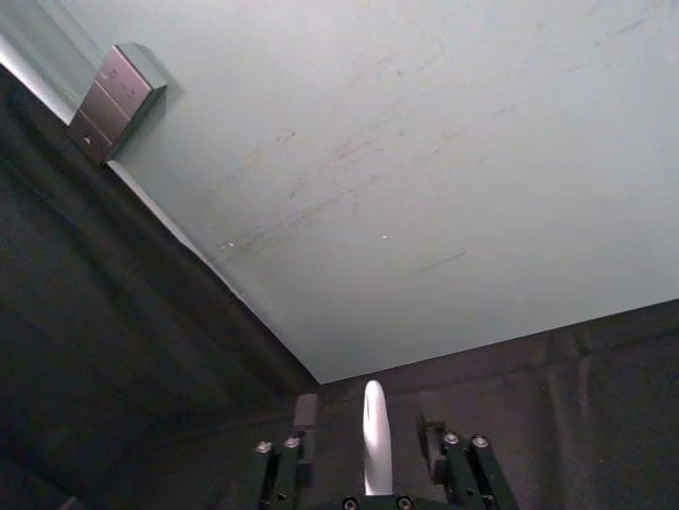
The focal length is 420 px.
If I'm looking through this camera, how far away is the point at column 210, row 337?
Around 966 millimetres
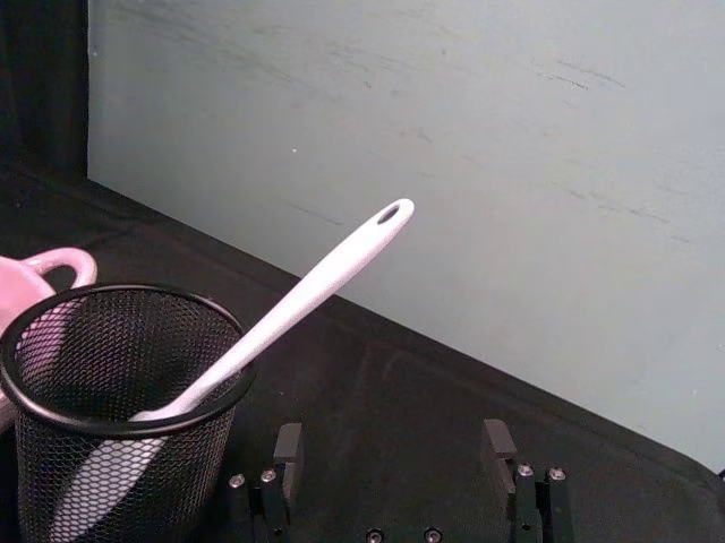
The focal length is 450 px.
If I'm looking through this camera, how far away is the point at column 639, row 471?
Around 358 millimetres
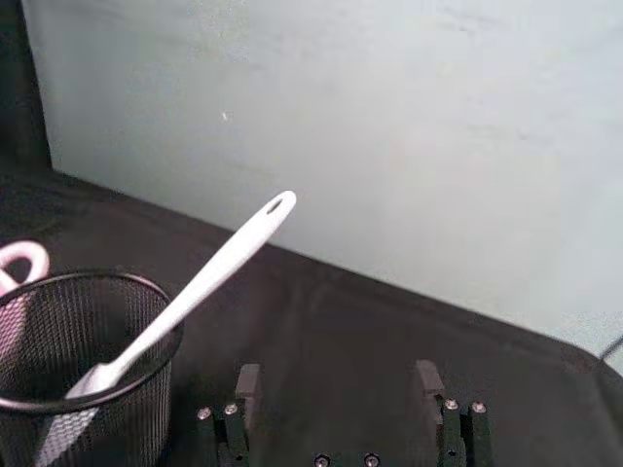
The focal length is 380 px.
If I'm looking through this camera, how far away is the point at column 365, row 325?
Around 370 millimetres
